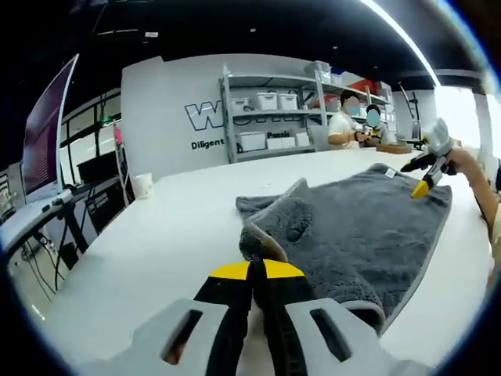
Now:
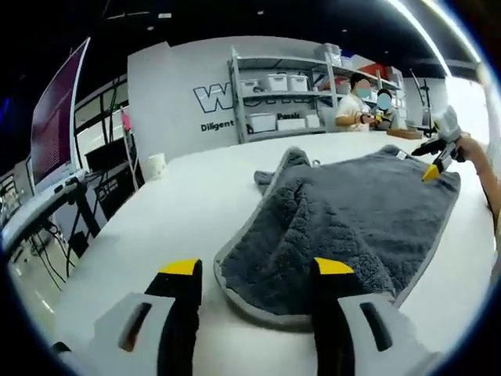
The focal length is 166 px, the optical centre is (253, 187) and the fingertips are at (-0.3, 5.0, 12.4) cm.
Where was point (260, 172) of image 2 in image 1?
[243, 198]
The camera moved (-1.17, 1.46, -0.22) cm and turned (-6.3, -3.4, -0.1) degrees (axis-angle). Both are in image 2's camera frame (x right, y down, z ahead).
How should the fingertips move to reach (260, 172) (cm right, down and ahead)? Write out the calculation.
Match in image 1: (243, 198)
Lens distortion: small
With the camera's turn undone = (243, 198) rotated by (6.3, 3.4, 0.1) degrees = (253, 180)
Disparity in y = 180 − 172 = 8 px, too small to triangulate
Depth ≈ 35.0 cm
Right of the camera = (x − centre x) × depth / focal length = (260 − 253) × 35.0 / 166 = 1.5 cm
Down from the camera = (y − centre y) × depth / focal length = (172 − 187) × 35.0 / 166 = -3.2 cm
Offset = (right, down, depth) − fingertips = (1.5, -3.2, 35.0) − (-0.3, 5.0, 12.4) = (1.8, -8.2, 22.6) cm
Is that point where the fingertips would close? no
